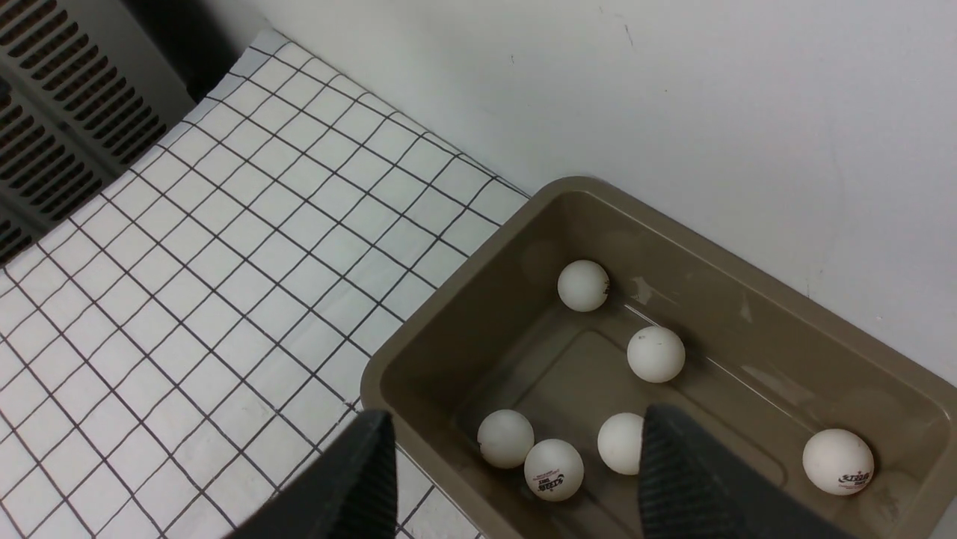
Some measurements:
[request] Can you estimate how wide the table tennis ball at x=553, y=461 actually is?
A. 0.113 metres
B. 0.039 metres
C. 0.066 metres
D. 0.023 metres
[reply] B
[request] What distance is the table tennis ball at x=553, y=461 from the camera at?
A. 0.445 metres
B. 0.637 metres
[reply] A
